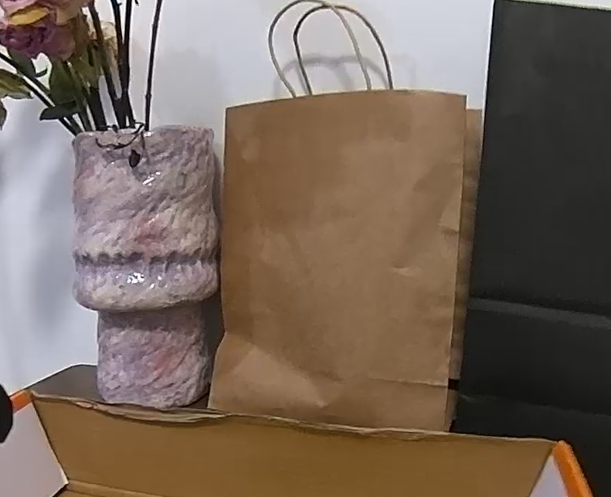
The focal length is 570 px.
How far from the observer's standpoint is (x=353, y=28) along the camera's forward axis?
0.49 metres

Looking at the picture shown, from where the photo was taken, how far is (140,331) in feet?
1.58

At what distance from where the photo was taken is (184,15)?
21.74 inches

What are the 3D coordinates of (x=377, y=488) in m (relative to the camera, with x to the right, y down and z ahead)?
(0.039, 0.132, 0.297)

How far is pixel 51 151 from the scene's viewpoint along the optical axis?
25.78 inches

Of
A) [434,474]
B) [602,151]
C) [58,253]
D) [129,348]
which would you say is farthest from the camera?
[58,253]

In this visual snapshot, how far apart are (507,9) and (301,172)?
7.98 inches

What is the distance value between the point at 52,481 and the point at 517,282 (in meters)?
0.33

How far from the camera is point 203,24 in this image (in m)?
0.54

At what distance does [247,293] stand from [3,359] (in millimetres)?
475

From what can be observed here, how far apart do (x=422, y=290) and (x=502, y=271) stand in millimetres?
78

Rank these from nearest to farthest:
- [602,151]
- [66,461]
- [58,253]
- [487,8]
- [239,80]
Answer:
[602,151]
[66,461]
[487,8]
[239,80]
[58,253]

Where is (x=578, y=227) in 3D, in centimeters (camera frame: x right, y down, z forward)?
(16.5, -1.9, 32.7)

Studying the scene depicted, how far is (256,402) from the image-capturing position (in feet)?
1.53

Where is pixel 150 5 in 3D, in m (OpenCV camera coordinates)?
(-0.167, -0.264, 0.560)

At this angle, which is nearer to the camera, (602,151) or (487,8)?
(602,151)

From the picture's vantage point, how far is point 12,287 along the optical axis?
2.332 feet

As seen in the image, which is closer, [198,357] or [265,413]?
[265,413]

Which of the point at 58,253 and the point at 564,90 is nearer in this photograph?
the point at 564,90

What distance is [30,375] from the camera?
28.34 inches

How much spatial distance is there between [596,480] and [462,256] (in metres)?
0.19

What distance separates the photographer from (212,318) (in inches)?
20.84

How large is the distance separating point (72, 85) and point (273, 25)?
0.18 metres
